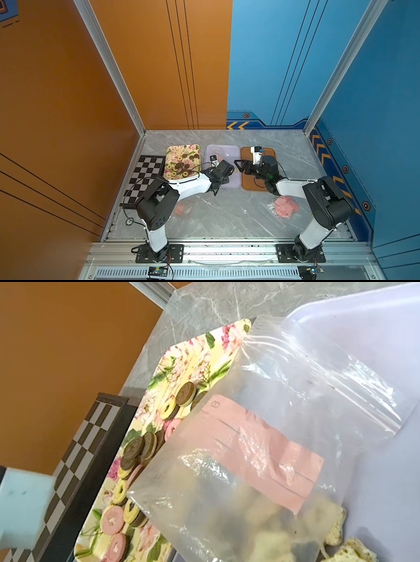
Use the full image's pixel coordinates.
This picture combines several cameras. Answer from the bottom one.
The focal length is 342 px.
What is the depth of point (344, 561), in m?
0.187
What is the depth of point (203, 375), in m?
0.439
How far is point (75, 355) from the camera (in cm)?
67.4
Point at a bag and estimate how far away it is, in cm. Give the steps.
Location: (259, 469)
Edge pixels: (188, 414), (339, 517)
Span in the image = √((339 − 188)² + (517 − 414)²) = 183 px
Actual span ≈ 11.3 cm
Depth = focal length × actual span / span in the image = 342 × 11.3 / 183 = 21.1 cm
